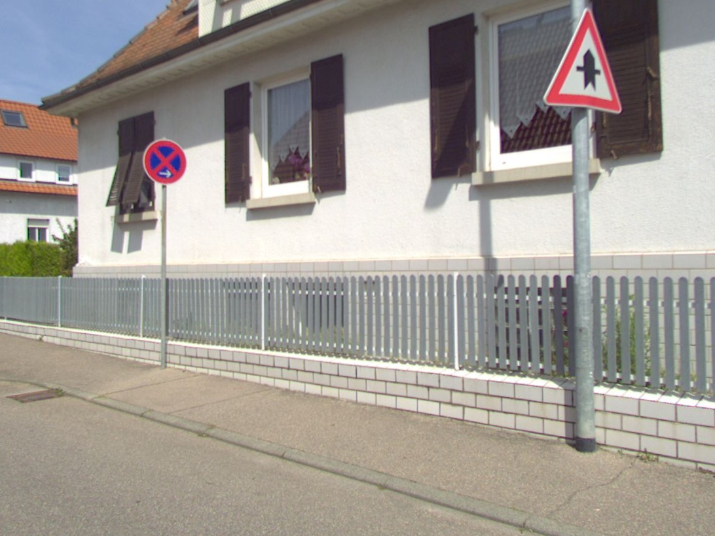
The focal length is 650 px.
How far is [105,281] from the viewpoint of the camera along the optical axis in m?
11.7

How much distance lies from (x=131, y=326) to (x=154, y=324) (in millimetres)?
679

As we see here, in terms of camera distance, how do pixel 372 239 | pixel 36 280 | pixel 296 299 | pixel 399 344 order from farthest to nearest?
pixel 36 280
pixel 372 239
pixel 296 299
pixel 399 344

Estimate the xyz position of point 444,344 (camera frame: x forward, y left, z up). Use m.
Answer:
(6.08, -0.79, -0.68)

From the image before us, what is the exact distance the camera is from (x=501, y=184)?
6.83 m

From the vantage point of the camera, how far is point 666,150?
5848mm

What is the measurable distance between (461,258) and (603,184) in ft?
5.25

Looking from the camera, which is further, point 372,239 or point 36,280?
point 36,280

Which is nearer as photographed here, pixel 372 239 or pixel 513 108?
pixel 513 108

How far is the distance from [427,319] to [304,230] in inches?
111

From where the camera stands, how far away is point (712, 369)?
5.55m

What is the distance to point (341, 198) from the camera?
26.8ft

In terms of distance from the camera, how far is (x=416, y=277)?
7409 millimetres

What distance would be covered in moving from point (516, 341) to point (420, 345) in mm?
1047

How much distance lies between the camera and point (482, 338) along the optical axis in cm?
658

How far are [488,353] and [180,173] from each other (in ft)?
15.3

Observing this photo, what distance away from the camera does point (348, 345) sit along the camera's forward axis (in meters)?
6.86

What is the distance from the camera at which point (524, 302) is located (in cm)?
558

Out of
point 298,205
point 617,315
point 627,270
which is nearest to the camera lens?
point 617,315

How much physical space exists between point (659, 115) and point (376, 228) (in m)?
3.23

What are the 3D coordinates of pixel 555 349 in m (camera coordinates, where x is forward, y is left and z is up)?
(6.32, -1.85, -0.74)

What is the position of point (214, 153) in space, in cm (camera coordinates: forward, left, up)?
(972, 217, 168)

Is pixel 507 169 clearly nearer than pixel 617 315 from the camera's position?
No
